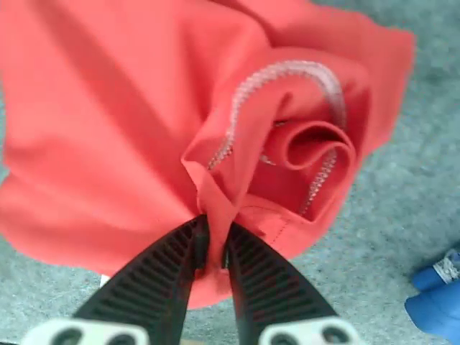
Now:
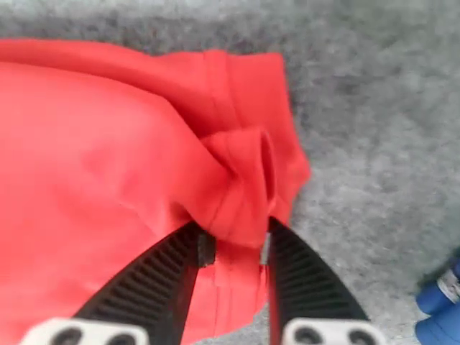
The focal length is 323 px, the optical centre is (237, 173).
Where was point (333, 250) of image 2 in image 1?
[359, 221]
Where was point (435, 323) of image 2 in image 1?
[427, 298]
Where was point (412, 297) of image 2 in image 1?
[405, 278]
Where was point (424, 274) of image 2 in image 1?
[422, 259]
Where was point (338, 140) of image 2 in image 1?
[409, 121]
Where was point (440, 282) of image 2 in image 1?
[436, 266]
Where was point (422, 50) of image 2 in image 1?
out of view
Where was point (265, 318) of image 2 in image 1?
hidden
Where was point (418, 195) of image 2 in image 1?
[446, 186]
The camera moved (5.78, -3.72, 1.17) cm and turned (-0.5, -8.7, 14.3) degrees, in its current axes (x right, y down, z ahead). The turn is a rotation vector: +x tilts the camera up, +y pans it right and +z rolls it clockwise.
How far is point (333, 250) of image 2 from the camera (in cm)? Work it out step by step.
Same point in image 1: (359, 221)
Lens distortion: small
Corrected for the turn = (359, 221) rotated by (0.5, 8.7, -14.3) degrees = (427, 181)
Parallax in x = 427 − 333 = 94 px
Pixels from centre = 427 − 237 = 190 px
Depth = (focal length × move right − pixels from centre × move ahead) ÷ parallax = (323 × 5.78 − 190 × 1.17) ÷ 94 = (1866.94 − 222.3) ÷ 94 = 1644.64 ÷ 94 = 17.5 cm
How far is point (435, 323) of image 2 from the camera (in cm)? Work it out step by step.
Same point in image 1: (427, 298)
Lens distortion: small
Corrected for the turn = (427, 298) rotated by (0.5, 8.7, -14.3) degrees = (528, 246)
Parallax in x = 528 − 435 = 93 px
Pixels from centre = 528 − 237 = 291 px
Depth = (focal length × move right − pixels from centre × move ahead) ÷ parallax = (323 × 5.78 − 291 × 1.17) ÷ 93 = (1866.94 − 340.47) ÷ 93 = 1526.47 ÷ 93 = 16.4 cm
